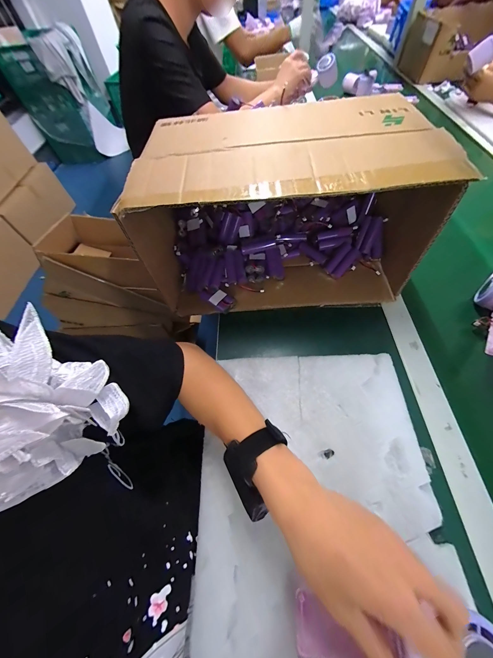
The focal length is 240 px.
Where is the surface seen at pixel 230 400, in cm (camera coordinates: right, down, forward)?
(-1.8, 8.4, 28.3)

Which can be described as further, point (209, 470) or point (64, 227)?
point (64, 227)

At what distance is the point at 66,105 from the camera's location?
1861mm

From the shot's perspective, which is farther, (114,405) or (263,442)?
(263,442)

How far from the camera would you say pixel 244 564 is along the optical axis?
261mm

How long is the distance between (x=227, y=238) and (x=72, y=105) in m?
2.529

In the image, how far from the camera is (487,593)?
24.0 centimetres

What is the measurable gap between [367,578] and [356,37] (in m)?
2.805

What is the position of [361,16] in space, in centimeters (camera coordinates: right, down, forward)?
(77.5, -208.4, 156.5)

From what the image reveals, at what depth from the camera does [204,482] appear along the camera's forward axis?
30.6 cm

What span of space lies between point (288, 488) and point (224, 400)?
11.2cm

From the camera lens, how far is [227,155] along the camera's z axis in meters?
0.306

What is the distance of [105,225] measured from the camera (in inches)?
31.18

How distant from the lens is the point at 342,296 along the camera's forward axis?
17.37 inches

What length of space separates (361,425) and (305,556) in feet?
0.618

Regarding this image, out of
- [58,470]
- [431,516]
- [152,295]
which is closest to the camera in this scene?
[58,470]

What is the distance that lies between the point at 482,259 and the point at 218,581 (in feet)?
2.210

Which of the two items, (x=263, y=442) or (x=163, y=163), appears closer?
(x=263, y=442)

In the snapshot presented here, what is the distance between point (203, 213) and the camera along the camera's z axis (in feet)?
1.446

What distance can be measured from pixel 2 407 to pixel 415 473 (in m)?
0.404

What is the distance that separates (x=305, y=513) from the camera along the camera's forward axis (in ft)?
0.633

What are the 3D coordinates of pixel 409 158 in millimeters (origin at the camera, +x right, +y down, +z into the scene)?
(199, -209, 287)

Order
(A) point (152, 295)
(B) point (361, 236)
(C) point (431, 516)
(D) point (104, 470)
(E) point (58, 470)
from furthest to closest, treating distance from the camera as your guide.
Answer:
(A) point (152, 295) > (B) point (361, 236) > (C) point (431, 516) > (D) point (104, 470) > (E) point (58, 470)
